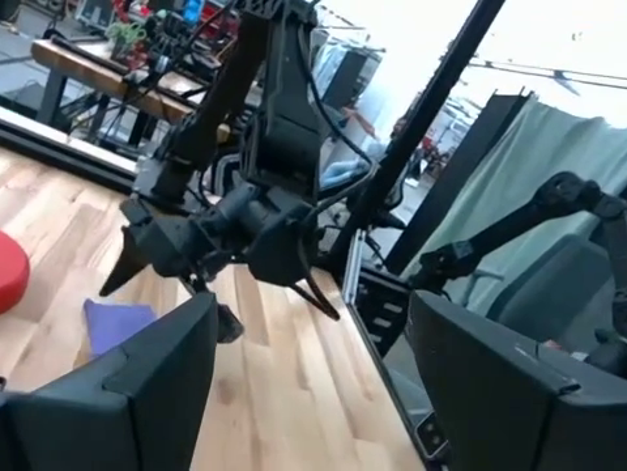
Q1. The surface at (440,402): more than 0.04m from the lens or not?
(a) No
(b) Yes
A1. (b)

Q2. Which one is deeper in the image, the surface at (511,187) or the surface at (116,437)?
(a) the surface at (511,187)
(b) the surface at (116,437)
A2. (a)

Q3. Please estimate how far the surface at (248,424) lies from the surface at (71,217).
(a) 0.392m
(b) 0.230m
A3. (a)

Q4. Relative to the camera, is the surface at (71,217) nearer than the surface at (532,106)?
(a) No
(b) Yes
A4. (b)

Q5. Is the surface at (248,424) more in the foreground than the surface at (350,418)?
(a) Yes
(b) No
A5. (a)

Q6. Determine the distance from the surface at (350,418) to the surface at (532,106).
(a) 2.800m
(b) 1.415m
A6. (a)

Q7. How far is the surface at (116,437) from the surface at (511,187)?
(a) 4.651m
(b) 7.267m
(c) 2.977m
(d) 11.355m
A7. (c)

